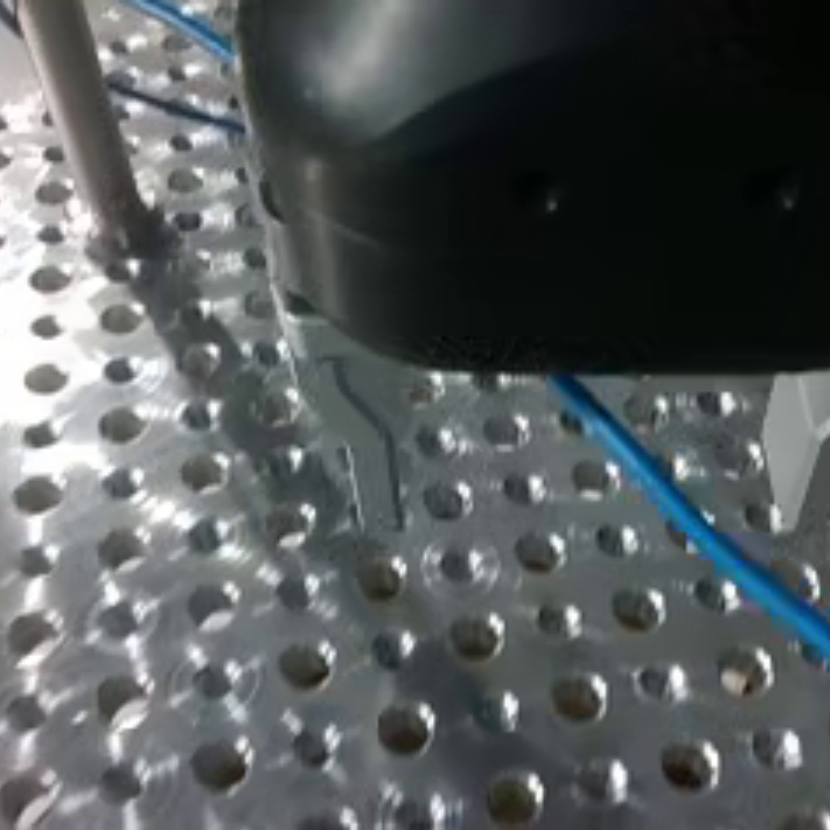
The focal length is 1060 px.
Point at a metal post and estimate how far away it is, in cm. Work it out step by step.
Pixel: (85, 124)
Opposite edges: (60, 134), (113, 116)
Size in the image = sqrt((113 - 60)^2 + (134 - 116)^2) = 56 px
Physical size: about 1.1 cm
Distance = focal length * physical size / size in the image = 1060 * 1.1 / 56 = 20.8 cm
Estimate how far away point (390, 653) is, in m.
0.18
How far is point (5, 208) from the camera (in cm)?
23.8
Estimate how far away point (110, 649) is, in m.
0.18
